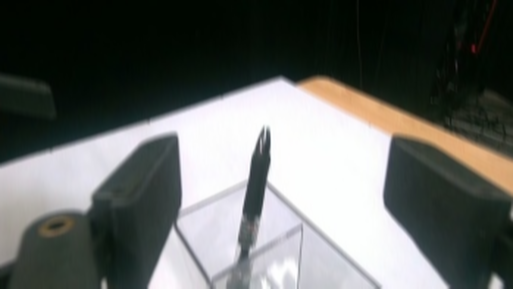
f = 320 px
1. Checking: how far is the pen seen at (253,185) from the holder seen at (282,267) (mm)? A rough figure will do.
About 50mm.
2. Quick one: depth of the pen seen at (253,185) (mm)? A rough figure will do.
About 193mm.
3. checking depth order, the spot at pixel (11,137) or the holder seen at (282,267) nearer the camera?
The holder seen at (282,267).
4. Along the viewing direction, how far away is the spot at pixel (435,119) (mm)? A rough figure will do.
About 1717mm.
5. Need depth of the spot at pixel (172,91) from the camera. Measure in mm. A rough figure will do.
About 1023mm.
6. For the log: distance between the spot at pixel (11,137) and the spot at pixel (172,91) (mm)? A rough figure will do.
About 449mm.
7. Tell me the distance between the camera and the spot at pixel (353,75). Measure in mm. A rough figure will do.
About 1529mm.
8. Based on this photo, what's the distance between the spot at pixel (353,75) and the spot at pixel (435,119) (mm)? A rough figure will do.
About 563mm.
